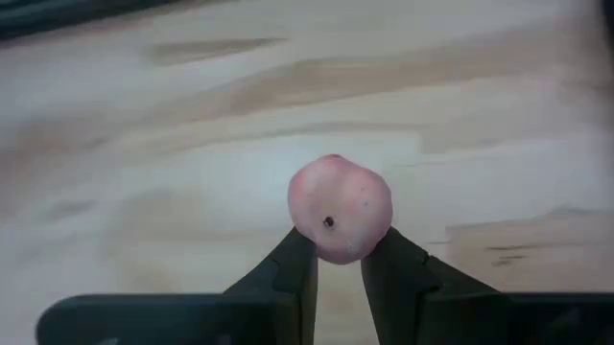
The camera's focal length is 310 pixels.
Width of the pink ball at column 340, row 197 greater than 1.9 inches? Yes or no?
no
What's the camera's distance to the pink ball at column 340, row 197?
3.3 inches
